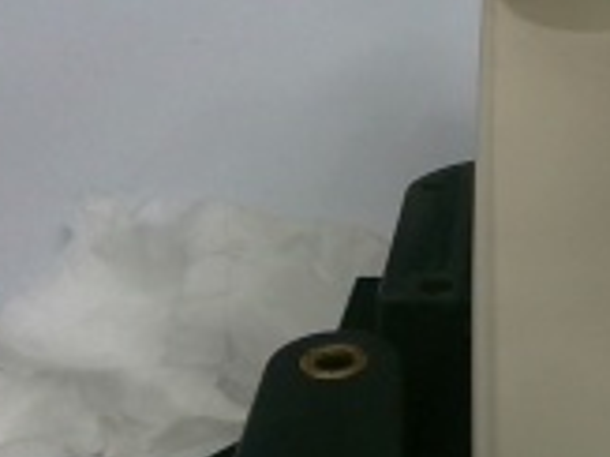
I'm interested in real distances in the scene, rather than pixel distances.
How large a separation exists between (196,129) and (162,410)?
4.19 inches

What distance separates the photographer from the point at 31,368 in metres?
0.233

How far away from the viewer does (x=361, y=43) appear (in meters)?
0.313

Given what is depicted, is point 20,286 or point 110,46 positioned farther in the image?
point 110,46

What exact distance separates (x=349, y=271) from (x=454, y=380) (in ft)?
0.457

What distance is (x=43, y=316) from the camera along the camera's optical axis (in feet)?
0.799

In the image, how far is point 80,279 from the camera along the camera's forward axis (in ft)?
0.817

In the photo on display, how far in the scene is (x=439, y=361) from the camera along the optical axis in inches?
3.12

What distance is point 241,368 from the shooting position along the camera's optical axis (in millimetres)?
209

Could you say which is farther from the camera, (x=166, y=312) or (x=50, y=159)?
(x=50, y=159)

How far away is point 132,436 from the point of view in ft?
0.710

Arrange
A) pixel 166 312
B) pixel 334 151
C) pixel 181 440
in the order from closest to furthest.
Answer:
pixel 181 440
pixel 166 312
pixel 334 151

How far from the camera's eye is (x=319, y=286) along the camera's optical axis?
0.217 m

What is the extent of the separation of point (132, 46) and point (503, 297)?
0.276m

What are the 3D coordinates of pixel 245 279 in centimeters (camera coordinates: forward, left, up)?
(22.0, 1.4, -1.3)

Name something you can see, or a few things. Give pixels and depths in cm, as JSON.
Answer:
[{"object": "cream handle", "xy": [604, 132], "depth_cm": 8.1}]

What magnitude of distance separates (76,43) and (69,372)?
14.8cm

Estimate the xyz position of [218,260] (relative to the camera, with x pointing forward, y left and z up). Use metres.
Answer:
(0.223, 0.021, -0.008)
